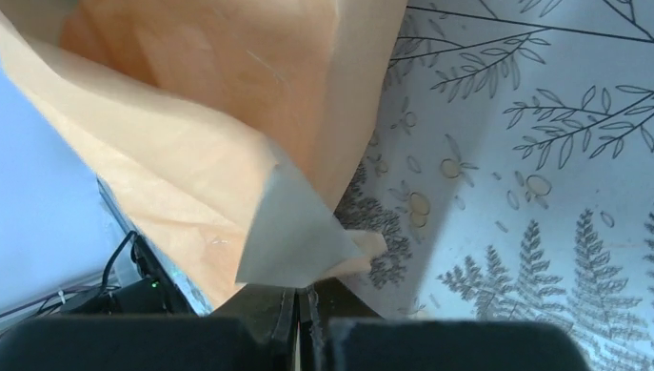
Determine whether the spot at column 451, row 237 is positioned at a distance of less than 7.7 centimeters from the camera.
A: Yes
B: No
B
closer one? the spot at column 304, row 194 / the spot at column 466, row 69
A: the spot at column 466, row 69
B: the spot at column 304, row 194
B
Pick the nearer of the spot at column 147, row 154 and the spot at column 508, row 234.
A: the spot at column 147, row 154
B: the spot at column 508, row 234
A
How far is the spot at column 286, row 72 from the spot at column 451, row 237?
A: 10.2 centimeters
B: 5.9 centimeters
A
